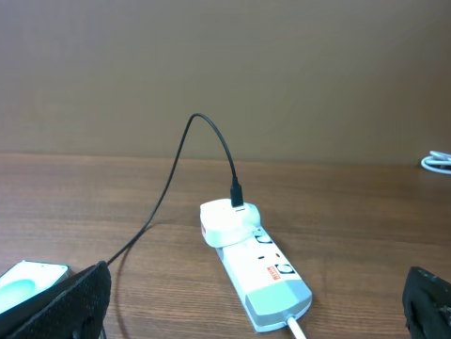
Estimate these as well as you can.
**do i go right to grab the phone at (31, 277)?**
no

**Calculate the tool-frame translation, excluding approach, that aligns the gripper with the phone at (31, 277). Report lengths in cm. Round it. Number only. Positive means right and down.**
-25, 17

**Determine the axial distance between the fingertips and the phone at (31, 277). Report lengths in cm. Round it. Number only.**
18

